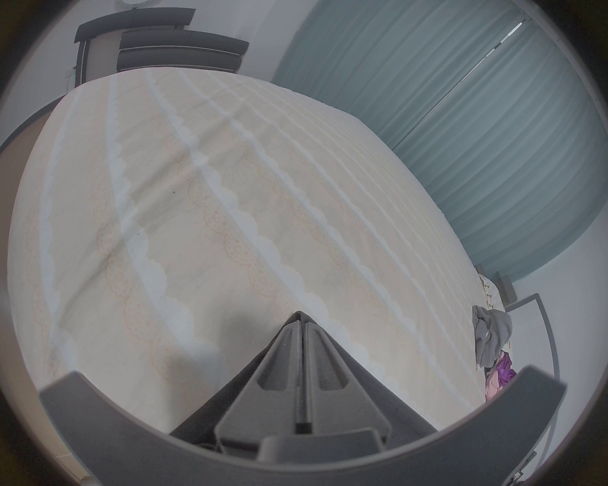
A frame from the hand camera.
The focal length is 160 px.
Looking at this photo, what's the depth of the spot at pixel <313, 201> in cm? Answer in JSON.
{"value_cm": 18.2}
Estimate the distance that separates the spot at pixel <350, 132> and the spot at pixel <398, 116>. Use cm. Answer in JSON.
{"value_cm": 97.1}
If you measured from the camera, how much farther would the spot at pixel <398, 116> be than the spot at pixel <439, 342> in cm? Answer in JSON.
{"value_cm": 80.9}
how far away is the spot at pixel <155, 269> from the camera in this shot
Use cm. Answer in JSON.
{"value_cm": 7.7}
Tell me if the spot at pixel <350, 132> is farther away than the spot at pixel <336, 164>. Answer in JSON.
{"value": true}
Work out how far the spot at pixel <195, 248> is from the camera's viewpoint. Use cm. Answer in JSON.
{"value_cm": 9.6}
